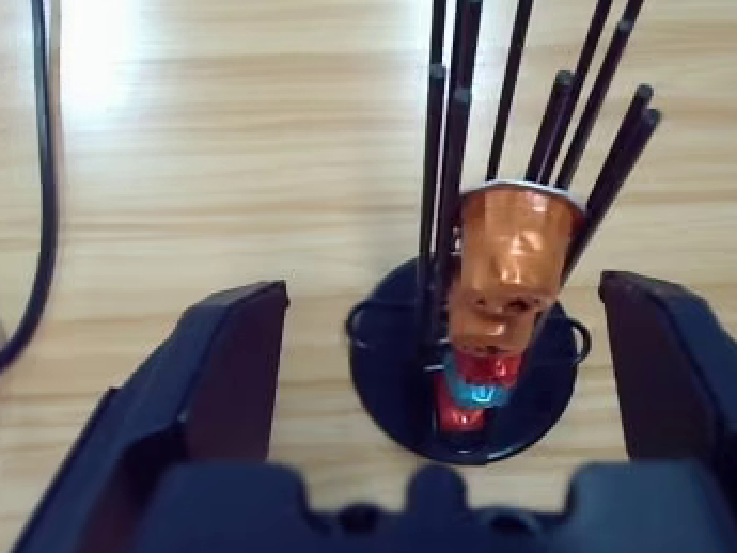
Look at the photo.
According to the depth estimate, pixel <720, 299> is 0.319 metres from the camera.
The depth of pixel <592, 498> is 0.053 metres.
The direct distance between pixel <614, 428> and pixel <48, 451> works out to 0.261 metres.
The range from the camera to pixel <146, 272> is 0.338 metres.
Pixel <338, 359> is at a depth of 0.312 metres.
